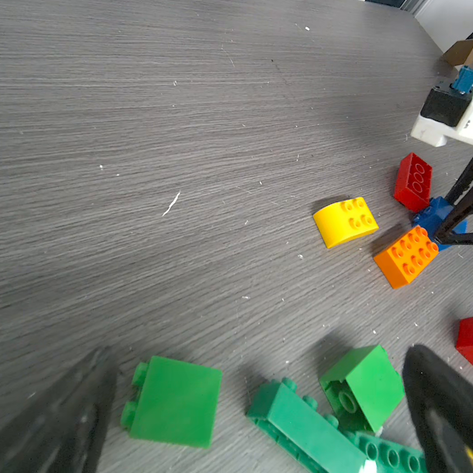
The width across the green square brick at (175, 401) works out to 4.1 centimeters.
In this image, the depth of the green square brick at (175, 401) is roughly 14.7 centimeters.
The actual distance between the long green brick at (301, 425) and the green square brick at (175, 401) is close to 7.1 centimeters.
